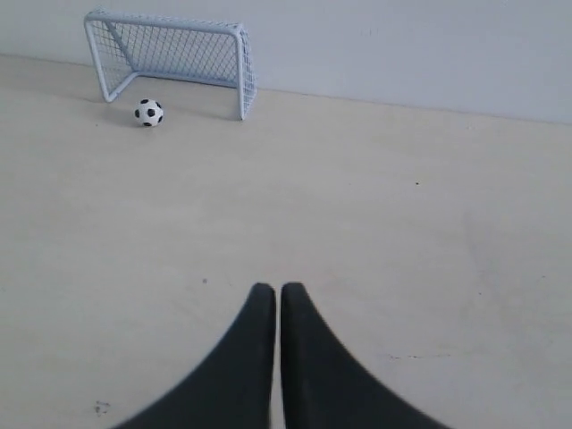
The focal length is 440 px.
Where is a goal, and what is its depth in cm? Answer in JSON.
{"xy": [171, 54], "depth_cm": 63.9}
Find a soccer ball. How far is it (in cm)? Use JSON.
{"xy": [148, 113], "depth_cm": 57.3}
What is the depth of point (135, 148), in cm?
54.6
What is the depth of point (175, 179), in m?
0.507
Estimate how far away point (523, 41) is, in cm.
54.0
